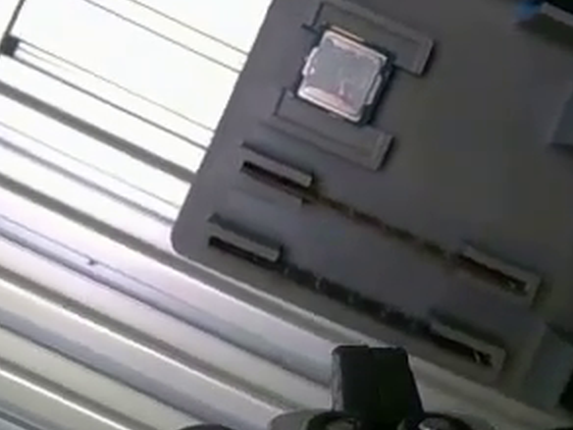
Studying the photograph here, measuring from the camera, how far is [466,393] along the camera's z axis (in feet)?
1.222

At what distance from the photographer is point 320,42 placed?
13.39 inches

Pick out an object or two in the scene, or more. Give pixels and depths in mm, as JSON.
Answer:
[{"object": "tray", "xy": [471, 154], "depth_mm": 353}, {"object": "ram", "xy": [365, 224], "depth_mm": 358}]

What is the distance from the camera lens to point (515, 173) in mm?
354

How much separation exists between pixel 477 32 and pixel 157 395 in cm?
22.7

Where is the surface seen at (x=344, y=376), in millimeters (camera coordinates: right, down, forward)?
(11, 31, 152)

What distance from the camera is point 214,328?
37.5cm

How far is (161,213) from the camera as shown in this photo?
1.212ft

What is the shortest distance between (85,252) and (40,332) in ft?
0.146

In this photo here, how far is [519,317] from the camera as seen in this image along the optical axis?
0.360 meters

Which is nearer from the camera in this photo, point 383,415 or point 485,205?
point 383,415

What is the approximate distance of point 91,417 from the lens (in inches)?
15.00

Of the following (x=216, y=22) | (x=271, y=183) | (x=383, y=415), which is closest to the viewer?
(x=383, y=415)

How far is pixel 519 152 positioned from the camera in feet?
1.157

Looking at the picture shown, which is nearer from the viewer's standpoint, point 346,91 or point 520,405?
point 346,91

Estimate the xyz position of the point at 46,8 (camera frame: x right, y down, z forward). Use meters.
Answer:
(-0.112, -0.097, 0.361)

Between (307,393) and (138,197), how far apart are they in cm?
12.3

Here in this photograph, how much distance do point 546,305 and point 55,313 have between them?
231 millimetres
